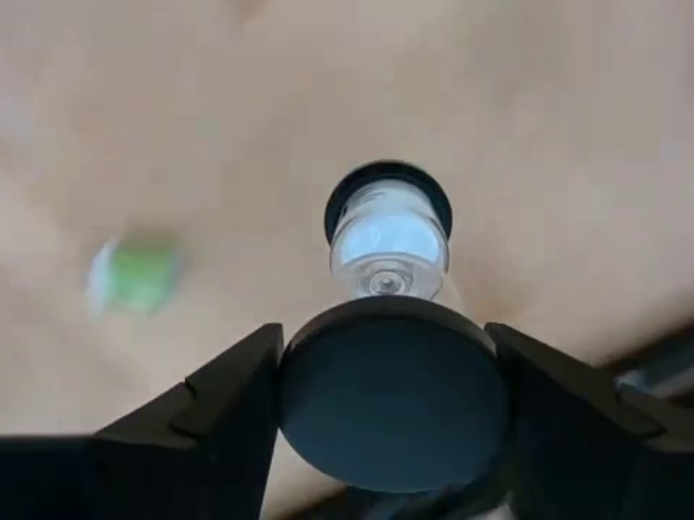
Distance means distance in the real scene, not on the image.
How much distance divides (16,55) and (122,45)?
1.94 inches

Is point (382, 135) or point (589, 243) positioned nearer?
point (382, 135)

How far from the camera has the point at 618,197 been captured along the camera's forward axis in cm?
25.5

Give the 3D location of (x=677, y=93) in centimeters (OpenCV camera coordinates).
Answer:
(16.1, -8.1, 22.9)

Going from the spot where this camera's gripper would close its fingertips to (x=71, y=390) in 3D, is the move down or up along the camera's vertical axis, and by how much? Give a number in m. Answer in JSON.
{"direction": "down", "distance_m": 0.070}

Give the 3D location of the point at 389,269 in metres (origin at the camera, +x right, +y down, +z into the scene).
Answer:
(0.012, 0.003, 0.129)

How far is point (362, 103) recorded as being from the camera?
22.6 cm

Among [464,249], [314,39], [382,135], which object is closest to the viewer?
[314,39]

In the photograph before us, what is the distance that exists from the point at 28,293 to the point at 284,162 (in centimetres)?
17.6

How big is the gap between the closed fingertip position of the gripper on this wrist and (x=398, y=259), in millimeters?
29

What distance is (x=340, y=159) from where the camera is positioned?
23.9cm

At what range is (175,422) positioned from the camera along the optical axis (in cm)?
6.1

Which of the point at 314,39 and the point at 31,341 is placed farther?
the point at 31,341

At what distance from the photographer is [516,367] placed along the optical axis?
88 mm

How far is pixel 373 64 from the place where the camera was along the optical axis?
218 millimetres

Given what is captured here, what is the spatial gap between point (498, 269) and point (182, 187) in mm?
182

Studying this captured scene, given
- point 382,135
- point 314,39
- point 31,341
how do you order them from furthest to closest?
point 31,341 > point 382,135 > point 314,39

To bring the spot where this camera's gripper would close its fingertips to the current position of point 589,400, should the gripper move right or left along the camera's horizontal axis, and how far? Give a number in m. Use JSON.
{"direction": "right", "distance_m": 0.027}

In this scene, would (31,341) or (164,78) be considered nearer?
(164,78)

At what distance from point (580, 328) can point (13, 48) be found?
0.34 metres

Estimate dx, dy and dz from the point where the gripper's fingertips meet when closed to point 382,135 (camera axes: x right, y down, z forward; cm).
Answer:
(0.9, -8.2, 12.5)

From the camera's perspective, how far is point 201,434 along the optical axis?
5.9 centimetres

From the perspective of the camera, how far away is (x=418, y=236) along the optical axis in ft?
0.46

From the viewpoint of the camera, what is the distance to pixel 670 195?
0.26 meters

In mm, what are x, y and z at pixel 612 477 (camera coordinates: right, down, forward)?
(36, 29, 63)

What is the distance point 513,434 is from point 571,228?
0.20m

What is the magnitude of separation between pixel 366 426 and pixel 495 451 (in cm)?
2.6
